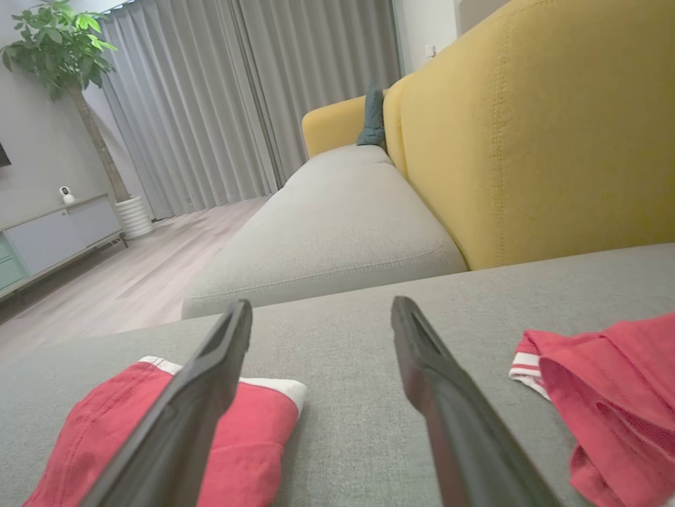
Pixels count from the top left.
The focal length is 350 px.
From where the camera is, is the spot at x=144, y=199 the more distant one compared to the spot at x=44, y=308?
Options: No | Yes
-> Yes
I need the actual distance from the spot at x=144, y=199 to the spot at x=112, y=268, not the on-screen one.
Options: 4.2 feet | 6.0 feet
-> 6.0 feet
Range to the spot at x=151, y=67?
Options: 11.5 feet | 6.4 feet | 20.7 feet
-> 11.5 feet
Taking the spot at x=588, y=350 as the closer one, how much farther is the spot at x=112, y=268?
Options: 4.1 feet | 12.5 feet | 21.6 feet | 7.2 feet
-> 7.2 feet
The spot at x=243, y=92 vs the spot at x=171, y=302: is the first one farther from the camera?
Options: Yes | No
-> Yes
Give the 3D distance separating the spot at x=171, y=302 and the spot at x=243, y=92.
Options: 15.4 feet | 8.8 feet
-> 8.8 feet
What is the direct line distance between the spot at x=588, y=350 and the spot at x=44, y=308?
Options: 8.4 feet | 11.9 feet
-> 8.4 feet
